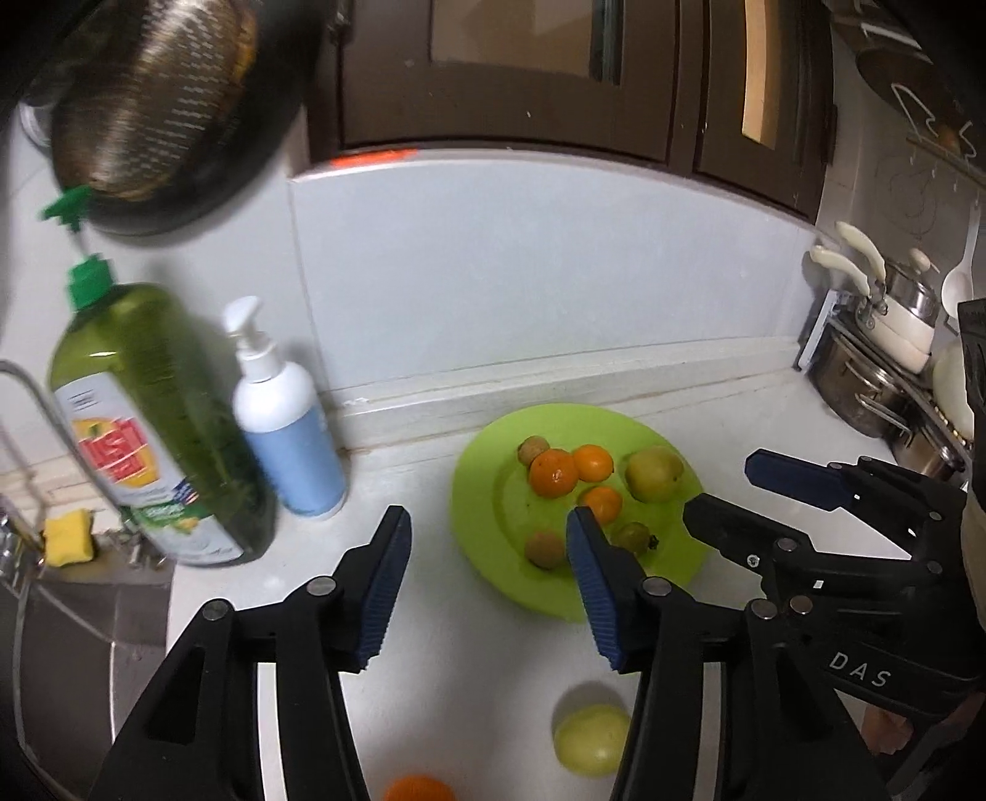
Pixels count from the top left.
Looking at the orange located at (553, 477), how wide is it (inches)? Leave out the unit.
1.6

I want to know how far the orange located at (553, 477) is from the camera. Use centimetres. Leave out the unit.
29.2

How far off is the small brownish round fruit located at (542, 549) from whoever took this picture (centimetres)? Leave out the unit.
25.2

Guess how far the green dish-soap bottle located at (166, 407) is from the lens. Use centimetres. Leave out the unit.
15.4

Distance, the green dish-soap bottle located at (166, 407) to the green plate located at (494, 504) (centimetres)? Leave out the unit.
24.6

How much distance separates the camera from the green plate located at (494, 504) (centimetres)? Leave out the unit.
29.9

